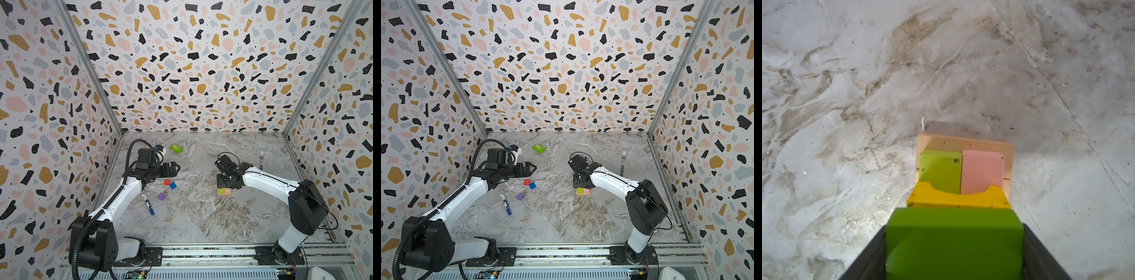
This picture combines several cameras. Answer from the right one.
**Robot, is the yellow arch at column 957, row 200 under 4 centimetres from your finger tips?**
Yes.

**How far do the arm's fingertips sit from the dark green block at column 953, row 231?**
The gap is 0.017 metres.

